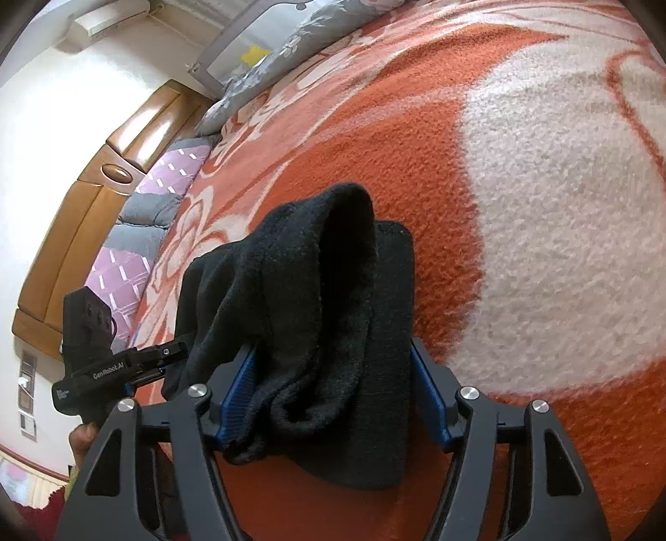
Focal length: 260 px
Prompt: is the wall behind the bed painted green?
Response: No, it's white.

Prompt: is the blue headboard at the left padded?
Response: The headboard is brown, not blue.

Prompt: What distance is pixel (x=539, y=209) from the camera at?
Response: around 10.2 centimetres

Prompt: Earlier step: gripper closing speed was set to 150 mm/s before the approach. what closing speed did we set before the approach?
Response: 150 mm/s

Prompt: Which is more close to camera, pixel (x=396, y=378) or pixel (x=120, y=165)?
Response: pixel (x=396, y=378)

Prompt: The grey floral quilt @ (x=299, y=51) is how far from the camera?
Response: around 66.3 centimetres

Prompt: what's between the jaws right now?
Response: The gripper has a folded black cloth between its jaws.

